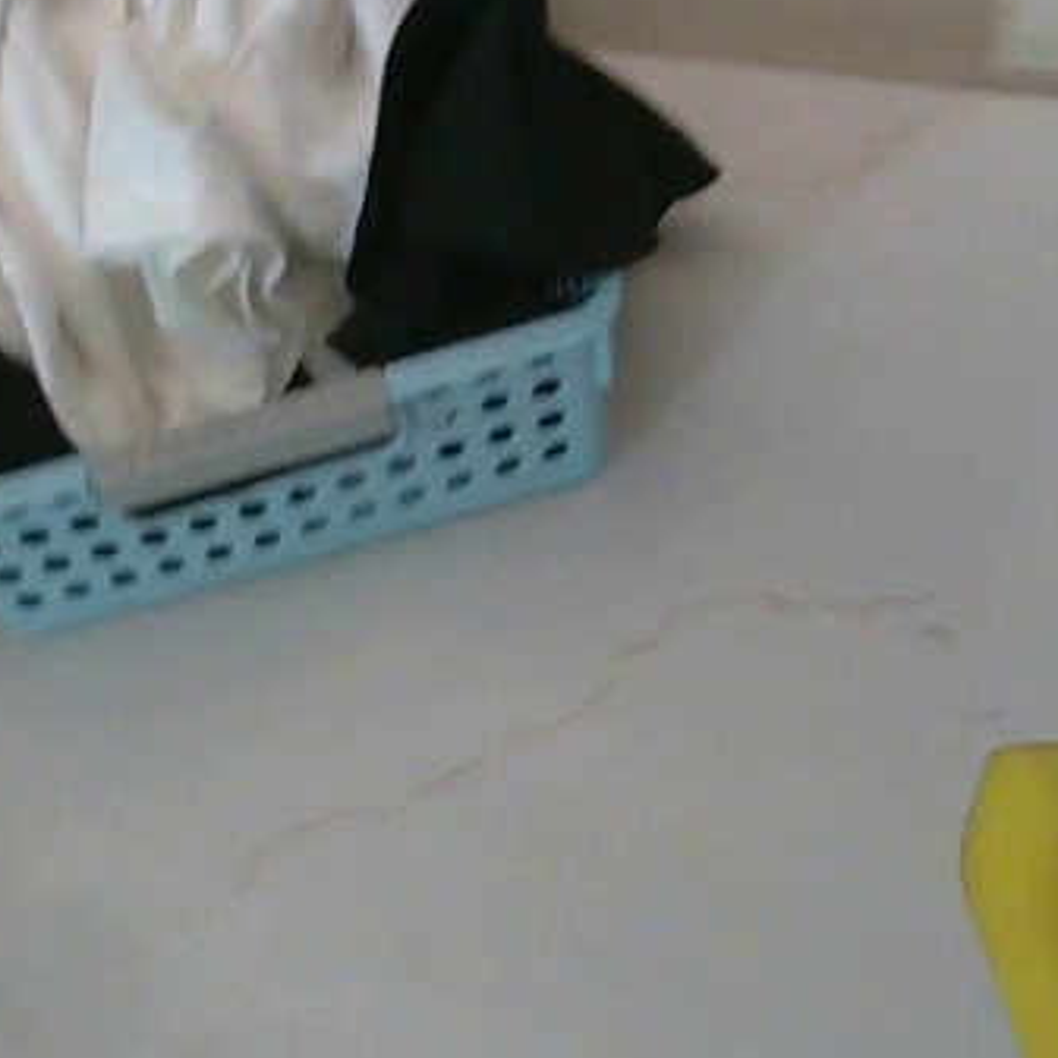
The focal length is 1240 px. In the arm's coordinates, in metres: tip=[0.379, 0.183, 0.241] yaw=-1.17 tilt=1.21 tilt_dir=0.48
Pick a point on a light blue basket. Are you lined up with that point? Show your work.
Light blue basket: pixel (297, 511)
Where the gripper would land if it went straight down: below the picture
Error right in the picture ≈ -0.059 m
Error up in the picture ≈ 0.167 m
Picture right, in the arm's axes = (cos(yaw), sin(yaw)) = (cos(-1.17), sin(-1.17)) = (0.390, -0.921)
Picture up, in the arm's axes = (-sin(yaw), cos(yaw)) = (0.921, 0.390)
Move = error right × picture right + error up × picture up = -0.059 × (0.390, -0.921) + 0.167 × (0.921, 0.390) = (0.131, 0.119) m
New position = tip + move = (0.379, 0.183) + (0.131, 0.119) = (0.510, 0.302) m
Distance to move = √(0.131² + 0.119²) = 0.177 m
Lined up (within 0.02 m)? 0.177 ≥ 0.02, so no
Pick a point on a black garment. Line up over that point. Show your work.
Black garment: pixel (514, 165)
Where the gripper would land if it went straight down: below the picture
Error right in the picture ≈ 0.015 m
Error up in the picture ≈ 0.197 m
Picture right, in the arm's axes = (cos(yaw), sin(yaw)) = (cos(-1.17), sin(-1.17)) = (0.390, -0.921)
Picture up, in the arm's axes = (-sin(yaw), cos(yaw)) = (0.921, 0.390)
Move = error right × picture right + error up × picture up = 0.015 × (0.390, -0.921) + 0.197 × (0.921, 0.390) = (0.187, 0.063) m
New position = tip + move = (0.379, 0.183) + (0.187, 0.063) = (0.566, 0.246) m
Distance to move = √(0.187² + 0.063²) = 0.197 m
Lined up already (within 0.02 m)? 0.197 ≥ 0.02, so no
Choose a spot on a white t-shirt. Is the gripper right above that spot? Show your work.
White t-shirt: pixel (140, 133)
Where the gripper would land if it went straight down: below the picture
Error right in the picture ≈ -0.083 m
Error up in the picture ≈ 0.232 m
Picture right, in the arm's axes = (cos(yaw), sin(yaw)) = (cos(-1.17), sin(-1.17)) = (0.390, -0.921)
Picture up, in the arm's axes = (-sin(yaw), cos(yaw)) = (0.921, 0.390)
Move = error right × picture right + error up × picture up = -0.083 × (0.390, -0.921) + 0.232 × (0.921, 0.390) = (0.181, 0.167) m
New position = tip + move = (0.379, 0.183) + (0.181, 0.167) = (0.560, 0.350) m
Distance to move = √(0.181² + 0.167²) = 0.246 m
Lined up (within 0.02 m)? 0.246 ≥ 0.02, so no
